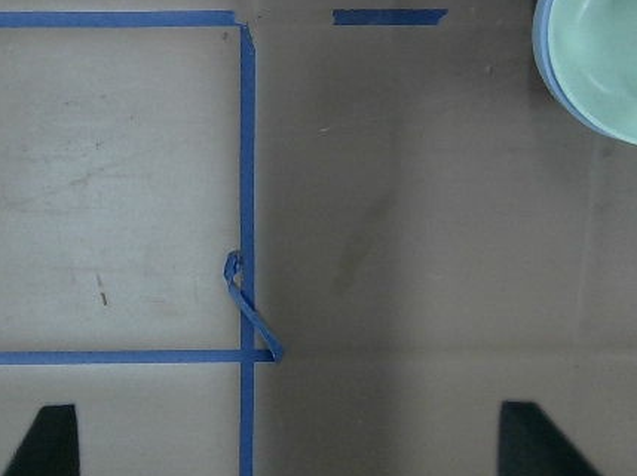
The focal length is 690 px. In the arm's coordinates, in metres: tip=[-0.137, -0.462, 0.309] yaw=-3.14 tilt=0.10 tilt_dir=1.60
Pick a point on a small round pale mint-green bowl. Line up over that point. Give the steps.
Small round pale mint-green bowl: pixel (622, 12)
Spot straight below the gripper: (255, 156)
Offset right in the image ≈ 0.236 m
Offset up in the image ≈ 0.095 m
Image right, in the arm's axes = (cos(yaw), sin(yaw)) = (cos(-3.14), sin(-3.14)) = (-1.000, -0.002)
Image up, in the arm's axes = (-sin(yaw), cos(yaw)) = (0.002, -1.000)
Move = offset right × image right + offset up × image up = 0.236 × (-1.000, -0.002) + 0.095 × (0.002, -1.000) = (-0.236, -0.095) m
Target = tip + move = (-0.137, -0.462) + (-0.236, -0.095) = (-0.373, -0.557) m
Distance to move = √((-0.236)² + (-0.095)²) = 0.254 m
Lined up already (within 0.02 m)? 0.254 ≥ 0.02, so no
